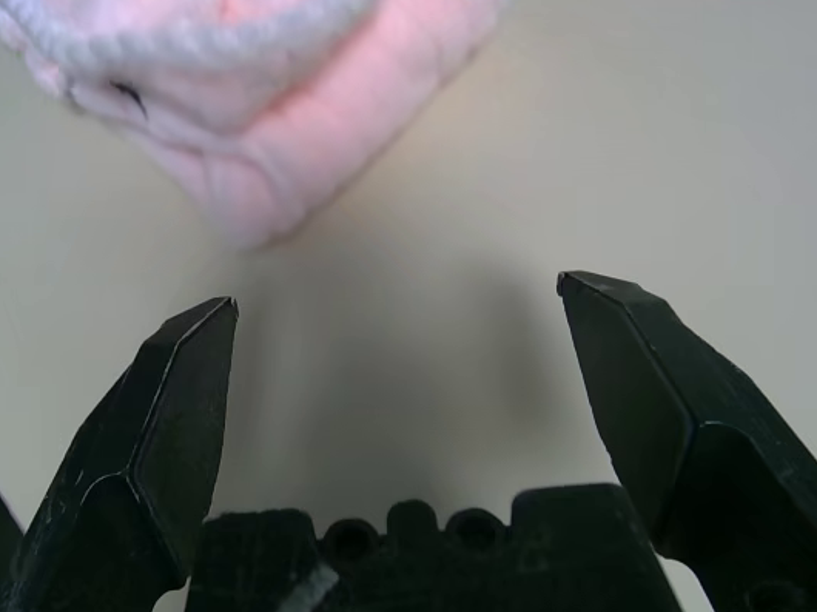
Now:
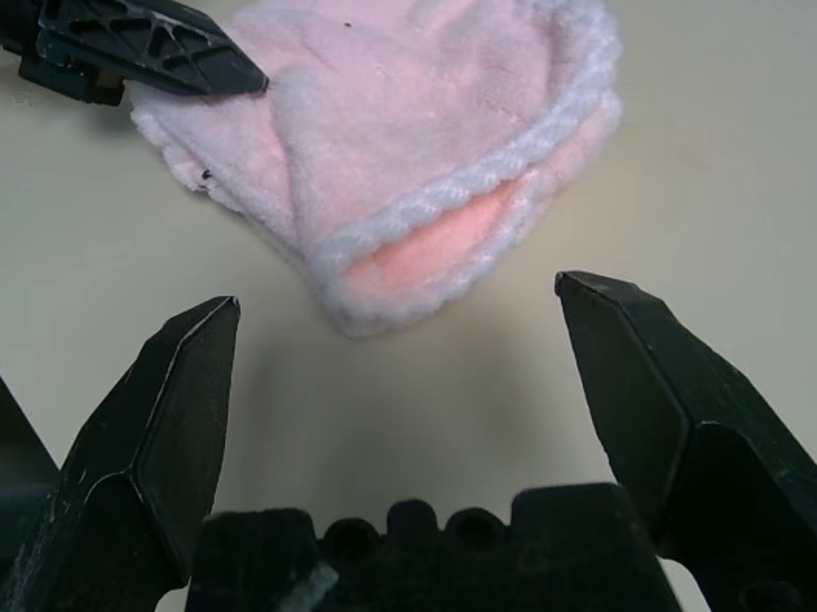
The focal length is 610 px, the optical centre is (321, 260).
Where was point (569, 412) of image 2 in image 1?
[474, 329]
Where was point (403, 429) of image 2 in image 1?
[296, 352]
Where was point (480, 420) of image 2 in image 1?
[378, 340]
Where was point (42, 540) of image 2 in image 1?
on the gripper
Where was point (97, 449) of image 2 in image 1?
on the gripper
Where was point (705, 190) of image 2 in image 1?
[645, 81]
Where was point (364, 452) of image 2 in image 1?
[254, 377]
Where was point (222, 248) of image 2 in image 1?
[113, 160]
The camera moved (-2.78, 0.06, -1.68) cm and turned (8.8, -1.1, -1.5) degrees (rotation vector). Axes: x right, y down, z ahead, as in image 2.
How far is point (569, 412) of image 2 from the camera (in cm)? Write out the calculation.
Match in image 1: (474, 329)
Lens distortion: small
With the camera's turn undone = (474, 329) rotated by (-8.8, 1.1, 1.5) degrees = (488, 431)
Disparity in x = 488 - 569 = -81 px
Pixels from centre = 488 - 321 = 167 px
Depth = (focal length * move right - pixels from centre * move ahead) / disparity = (610 * (-2.78) - 167 * (-1.68)) / (-81) = (-1695.8 - (-280.56)) / (-81) = -1415.24 / (-81) = 17.5 cm
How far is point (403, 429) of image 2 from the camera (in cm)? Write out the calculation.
Match in image 1: (296, 352)
Lens distortion: small
With the camera's turn undone = (296, 352) rotated by (-8.8, 1.1, 1.5) degrees = (303, 450)
Disparity in x = 303 - 403 = -100 px
Pixels from centre = 303 - 321 = -18 px
Depth = (focal length * move right - pixels from centre * move ahead) / disparity = (610 * (-2.78) - (-18) * (-1.68)) / (-100) = (-1695.8 - 30.24) / (-100) = -1726.04 / (-100) = 17.3 cm
